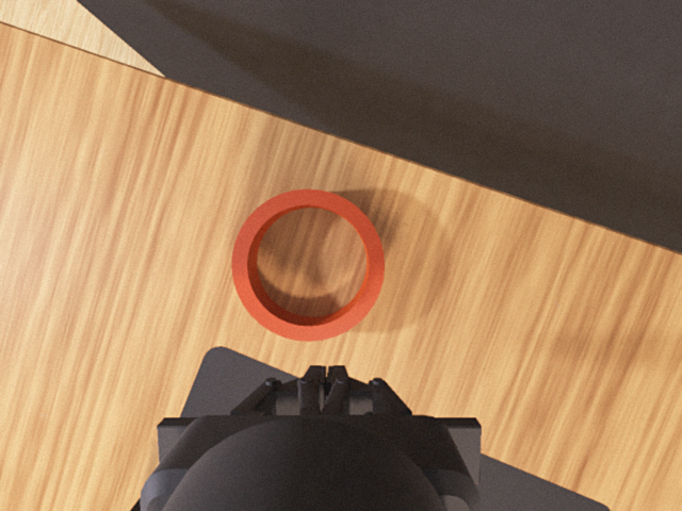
Compared with the surface at 678,357, is the surface at 575,148 closer to the camera?
A) No B) Yes
A) No
what is distance of the surface at 618,254 to the camera
A) 41 cm B) 14 cm C) 69 cm D) 24 cm
D) 24 cm
please estimate depth for the surface at 30,294
A) 51 cm B) 24 cm
B) 24 cm
From where this photo was taken, how far away is the surface at 346,135?
A) 67 cm B) 127 cm
A) 67 cm
Report the depth value at the surface at 555,201.
A) 104 cm B) 64 cm C) 170 cm
B) 64 cm
please estimate depth for the surface at 650,343
A) 8 cm B) 14 cm C) 4 cm D) 24 cm
D) 24 cm
